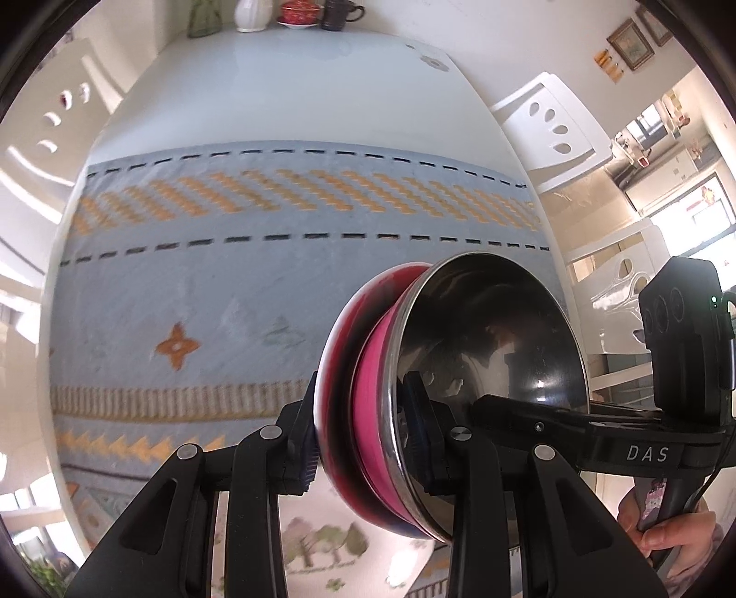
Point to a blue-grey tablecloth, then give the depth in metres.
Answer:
(253, 257), 0.254 metres

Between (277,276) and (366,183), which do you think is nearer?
(277,276)

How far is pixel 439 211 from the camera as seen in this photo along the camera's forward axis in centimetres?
33.8

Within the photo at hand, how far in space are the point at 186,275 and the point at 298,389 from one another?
152 mm

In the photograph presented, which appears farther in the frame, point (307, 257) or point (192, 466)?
point (307, 257)

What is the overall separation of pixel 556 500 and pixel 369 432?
0.060 metres

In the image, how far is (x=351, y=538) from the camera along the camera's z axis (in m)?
0.185

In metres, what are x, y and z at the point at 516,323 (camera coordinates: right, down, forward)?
(0.084, 0.009, 0.142)

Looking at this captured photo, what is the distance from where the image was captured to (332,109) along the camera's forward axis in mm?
346

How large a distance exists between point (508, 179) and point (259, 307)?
446 mm

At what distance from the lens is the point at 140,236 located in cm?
22.2

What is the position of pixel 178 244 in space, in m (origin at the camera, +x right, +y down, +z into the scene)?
(-0.188, -0.063, 0.234)

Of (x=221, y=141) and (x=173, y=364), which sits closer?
(x=173, y=364)

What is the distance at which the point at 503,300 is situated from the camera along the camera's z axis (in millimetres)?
138

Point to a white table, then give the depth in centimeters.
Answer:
(285, 87), 33.9 centimeters

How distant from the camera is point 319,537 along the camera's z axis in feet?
0.592

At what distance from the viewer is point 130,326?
200 mm

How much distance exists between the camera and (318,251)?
275mm

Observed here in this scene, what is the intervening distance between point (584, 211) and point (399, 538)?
805 millimetres
